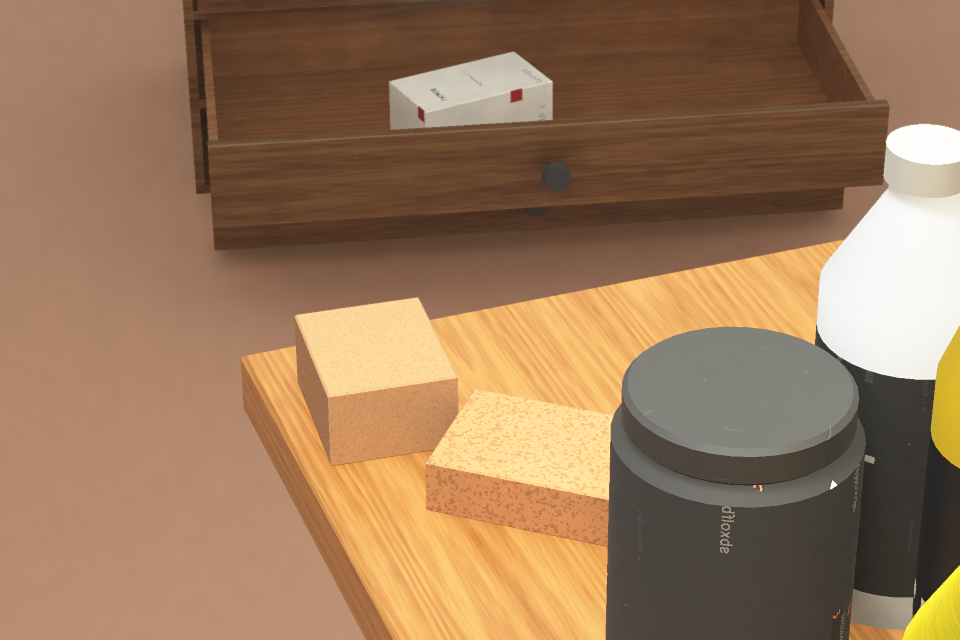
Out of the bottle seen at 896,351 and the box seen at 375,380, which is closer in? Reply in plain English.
Looks like the bottle.
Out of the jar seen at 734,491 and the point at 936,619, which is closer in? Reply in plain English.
Looks like the point at 936,619.
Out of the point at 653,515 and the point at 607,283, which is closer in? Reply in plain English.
Looks like the point at 653,515.
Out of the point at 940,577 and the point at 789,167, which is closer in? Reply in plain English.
Looks like the point at 940,577.
